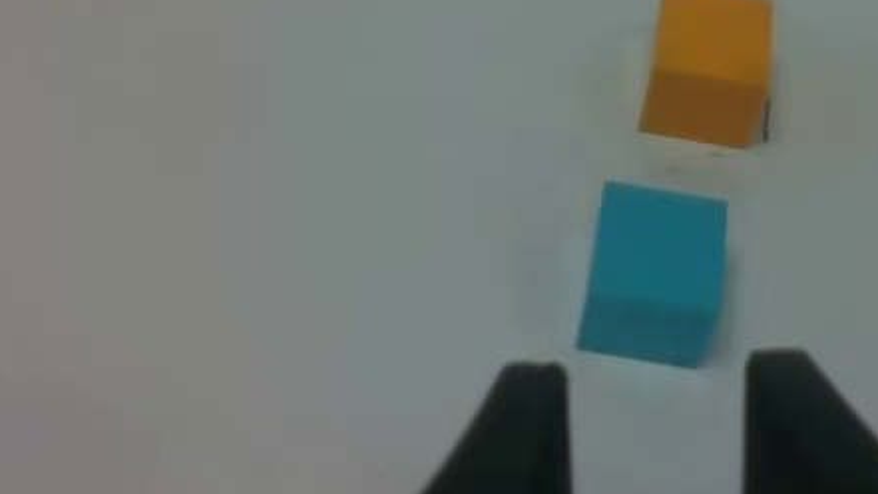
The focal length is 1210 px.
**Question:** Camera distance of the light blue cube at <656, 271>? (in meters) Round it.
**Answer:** 0.36 m

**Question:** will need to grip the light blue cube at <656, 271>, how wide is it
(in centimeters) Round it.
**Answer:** 4 cm

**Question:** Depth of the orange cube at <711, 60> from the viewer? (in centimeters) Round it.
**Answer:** 41 cm

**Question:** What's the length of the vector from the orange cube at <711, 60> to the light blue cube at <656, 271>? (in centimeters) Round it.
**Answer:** 8 cm

